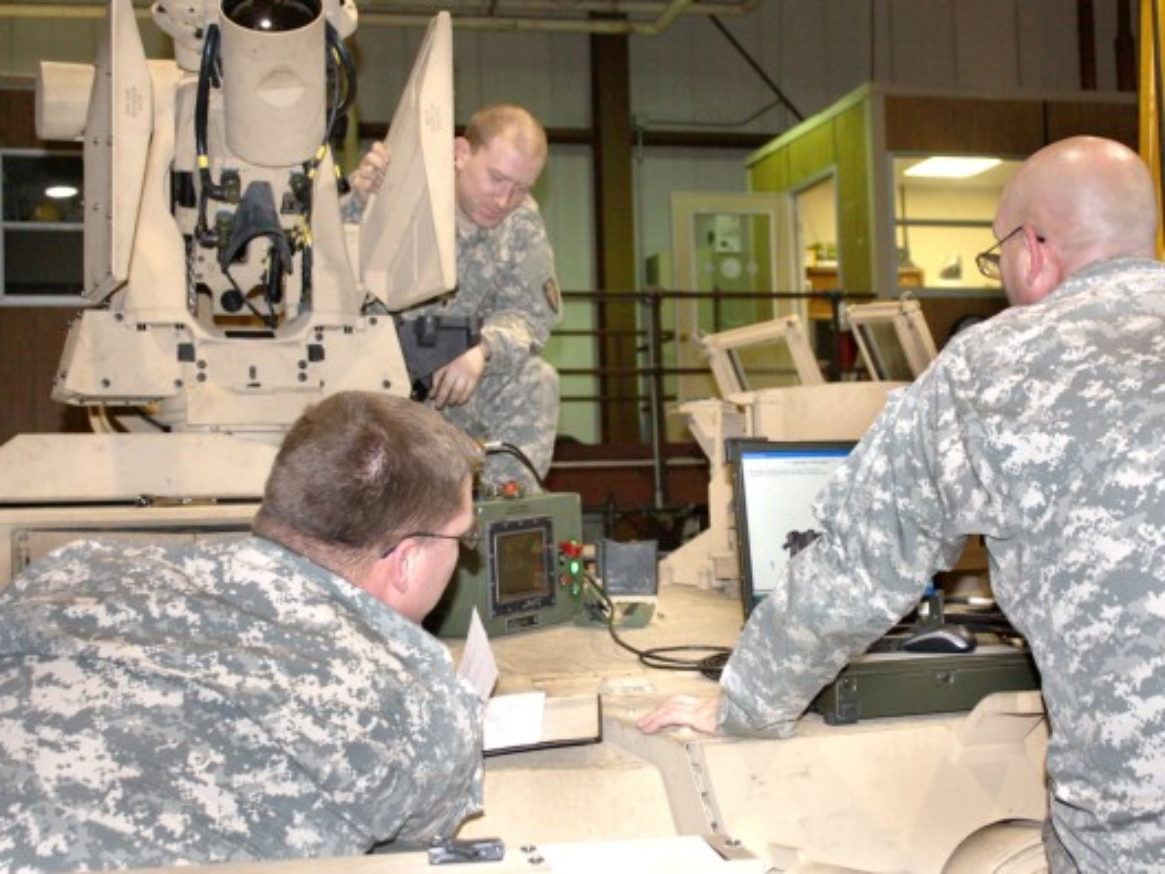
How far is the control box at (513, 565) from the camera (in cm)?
277.7
